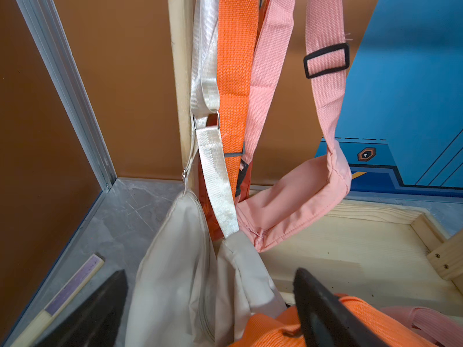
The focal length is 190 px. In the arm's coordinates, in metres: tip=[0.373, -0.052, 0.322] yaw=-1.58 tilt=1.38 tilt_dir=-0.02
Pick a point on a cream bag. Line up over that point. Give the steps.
Cream bag: at (180, 270)
Spot straight below the gripper: below the picture
Offset right in the picture ≈ -0.040 m
Offset up in the picture ≈ 0.097 m
Picture right, in the arm's axes = (cos(yaw), sin(yaw)) = (cos(-1.58), sin(-1.58)) = (-0.009, -1.000)
Picture up, in the arm's axes = (-sin(yaw), cos(yaw)) = (1.000, -0.009)
Move = offset right * picture right + offset up * picture up = -0.040 * (-0.009, -1.000) + 0.097 * (1.000, -0.009) = (0.097, 0.039) m
Target = tip + move = (0.373, -0.052) + (0.097, 0.039) = (0.470, -0.013) m
Length of the move = sqrt(0.097^2 + 0.039^2) = 0.105 m
Lined up already (within 0.02 m)? 0.105 >= 0.02, so no
